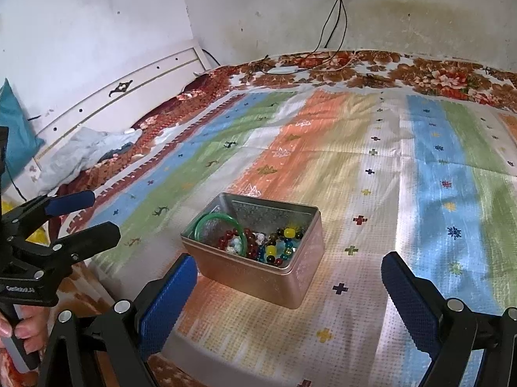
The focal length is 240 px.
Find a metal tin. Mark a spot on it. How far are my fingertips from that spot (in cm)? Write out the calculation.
Where the fingertips would meet: at (295, 259), depth ≈ 12.9 cm
Metal tin: at (284, 286), depth ≈ 20.6 cm
Ahead = object depth - fingertip depth = 20.6 - 12.9 = 7.7 cm
Right of the fingertips ≈ -0.9 cm
Down from the fingertips ≈ 4.9 cm
Straight-line distance = sqrt(ahead^2 + right^2 + down^2) = sqrt(7.7^2 + (-0.9)^2 + 4.9^2) = 9.2 cm
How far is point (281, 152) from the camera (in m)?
0.499
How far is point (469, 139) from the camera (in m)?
0.441
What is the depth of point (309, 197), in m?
0.376
